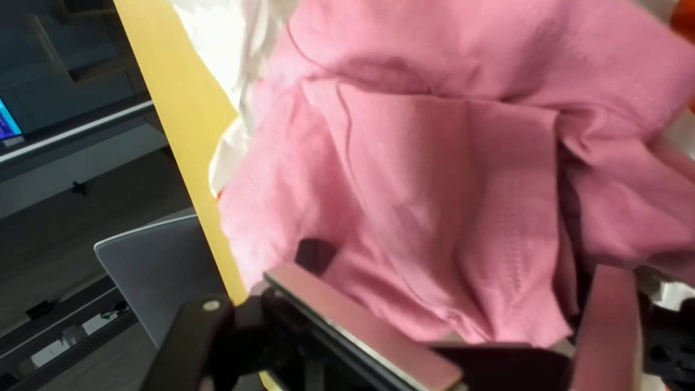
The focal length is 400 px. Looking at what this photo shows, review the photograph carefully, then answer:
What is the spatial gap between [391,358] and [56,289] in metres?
3.08

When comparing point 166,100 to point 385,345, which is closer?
point 385,345

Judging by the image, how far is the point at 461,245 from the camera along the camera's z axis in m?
0.14

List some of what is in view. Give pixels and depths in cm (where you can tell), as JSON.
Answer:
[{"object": "bag", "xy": [216, 33]}, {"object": "shirt", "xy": [412, 151], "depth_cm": 12.8}]

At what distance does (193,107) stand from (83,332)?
2466 mm

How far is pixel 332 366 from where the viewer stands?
93mm

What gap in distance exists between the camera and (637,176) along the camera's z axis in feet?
0.37

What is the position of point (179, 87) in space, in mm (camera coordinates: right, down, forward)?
(-221, -144, 520)

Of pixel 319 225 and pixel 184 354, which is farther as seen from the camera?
pixel 319 225

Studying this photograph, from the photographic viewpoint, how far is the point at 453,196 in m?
0.13

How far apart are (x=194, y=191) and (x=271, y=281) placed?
0.67 meters

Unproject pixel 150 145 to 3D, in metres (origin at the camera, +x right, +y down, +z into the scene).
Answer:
(-1.910, -0.499, 3.837)

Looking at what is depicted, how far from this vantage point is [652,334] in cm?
9.0

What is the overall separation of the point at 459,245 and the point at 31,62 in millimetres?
3700

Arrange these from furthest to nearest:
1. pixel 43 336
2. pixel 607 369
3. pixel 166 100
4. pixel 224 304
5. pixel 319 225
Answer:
pixel 43 336
pixel 166 100
pixel 319 225
pixel 224 304
pixel 607 369

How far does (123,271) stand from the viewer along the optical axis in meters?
0.88

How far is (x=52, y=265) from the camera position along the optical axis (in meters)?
2.65

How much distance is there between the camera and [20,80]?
2.82m
